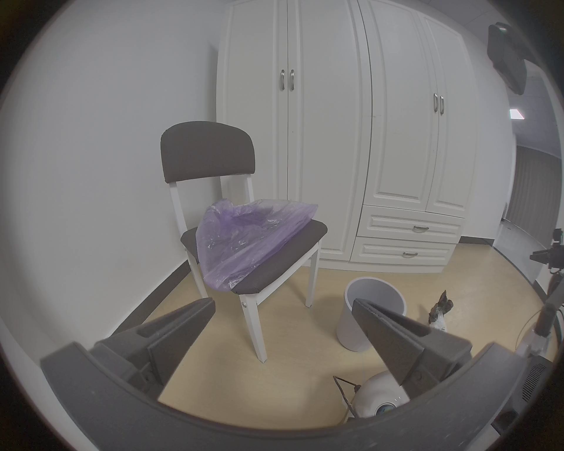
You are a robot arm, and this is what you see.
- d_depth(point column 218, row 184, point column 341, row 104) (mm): 504
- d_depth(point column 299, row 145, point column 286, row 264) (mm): 350
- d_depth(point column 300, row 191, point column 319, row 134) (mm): 138
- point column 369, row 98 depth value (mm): 512
